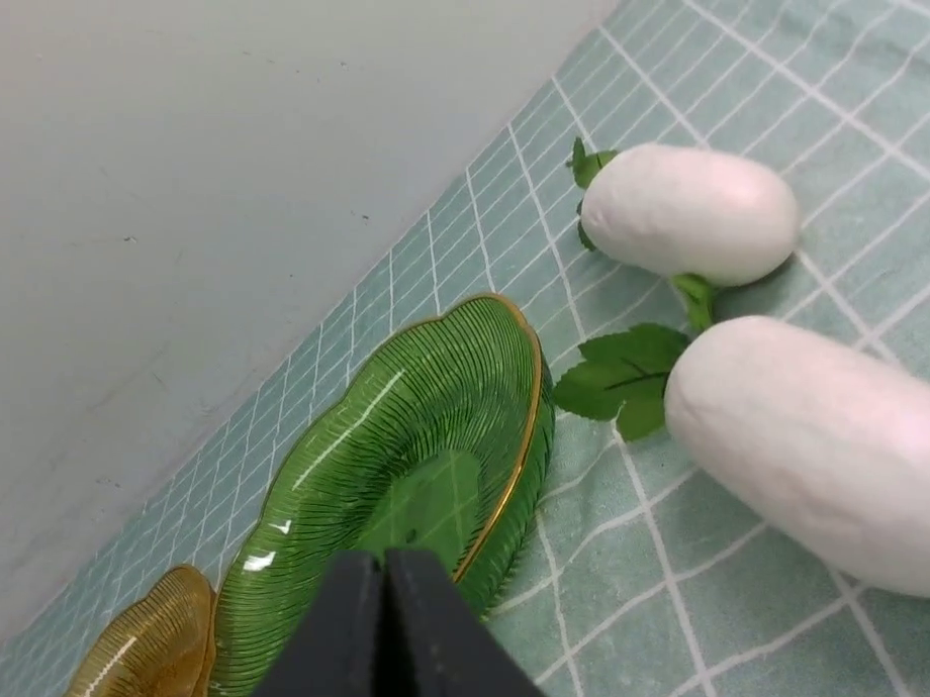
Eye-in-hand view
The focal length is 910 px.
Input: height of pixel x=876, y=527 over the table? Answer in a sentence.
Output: Its height is 0.035 m.
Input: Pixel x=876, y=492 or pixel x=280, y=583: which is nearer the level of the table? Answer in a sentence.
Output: Pixel x=280, y=583 is lower.
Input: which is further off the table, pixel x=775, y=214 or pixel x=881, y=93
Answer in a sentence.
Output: It's pixel x=775, y=214.
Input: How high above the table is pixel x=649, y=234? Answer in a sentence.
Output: It's 0.040 m up.
